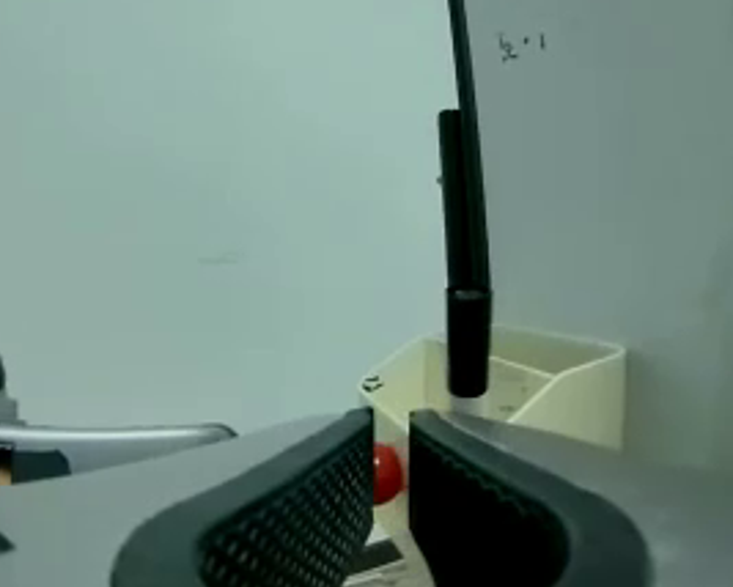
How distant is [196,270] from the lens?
1.07 metres

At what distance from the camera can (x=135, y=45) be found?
2.952ft

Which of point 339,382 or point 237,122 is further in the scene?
point 339,382

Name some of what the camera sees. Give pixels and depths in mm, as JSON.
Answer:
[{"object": "box", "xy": [558, 385], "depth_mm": 179}]

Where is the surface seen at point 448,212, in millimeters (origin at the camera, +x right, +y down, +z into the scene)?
(67, -64, 327)

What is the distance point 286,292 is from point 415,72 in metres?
0.89

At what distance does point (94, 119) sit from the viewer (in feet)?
2.93

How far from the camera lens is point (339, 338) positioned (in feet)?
4.25

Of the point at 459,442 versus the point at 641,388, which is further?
the point at 641,388

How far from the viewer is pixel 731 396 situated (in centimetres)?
14.9

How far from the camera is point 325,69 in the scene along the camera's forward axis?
1164 mm

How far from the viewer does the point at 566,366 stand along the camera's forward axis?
238 millimetres

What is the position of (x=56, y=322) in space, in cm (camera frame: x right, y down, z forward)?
(-78.1, 10.5, 93.5)

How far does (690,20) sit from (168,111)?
1134 mm

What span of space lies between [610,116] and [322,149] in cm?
109.4

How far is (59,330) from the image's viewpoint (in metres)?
0.94

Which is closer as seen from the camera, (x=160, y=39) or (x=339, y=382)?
(x=160, y=39)
